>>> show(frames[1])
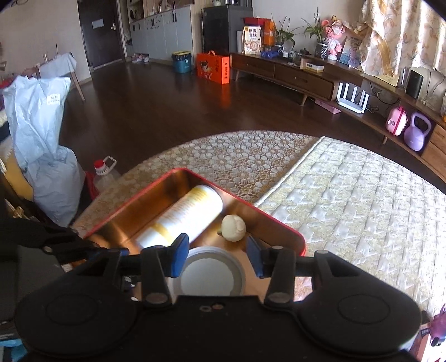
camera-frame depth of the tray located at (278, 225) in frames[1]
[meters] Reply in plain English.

0.200 meters.

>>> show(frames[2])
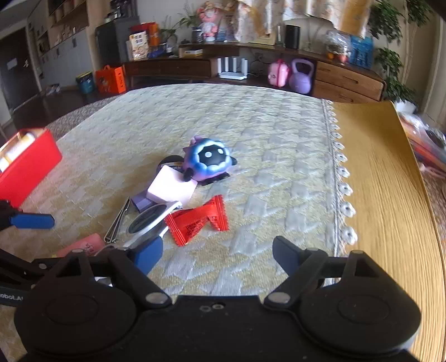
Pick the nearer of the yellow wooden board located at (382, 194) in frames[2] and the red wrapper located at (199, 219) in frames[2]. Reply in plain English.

That's the red wrapper.

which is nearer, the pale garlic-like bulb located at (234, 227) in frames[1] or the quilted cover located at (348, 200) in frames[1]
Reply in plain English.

The pale garlic-like bulb is the nearer one.

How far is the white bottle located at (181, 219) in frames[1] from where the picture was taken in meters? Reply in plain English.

About 0.220 meters.

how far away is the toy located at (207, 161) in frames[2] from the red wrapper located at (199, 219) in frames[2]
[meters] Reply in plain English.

Straight line: 0.060 meters.

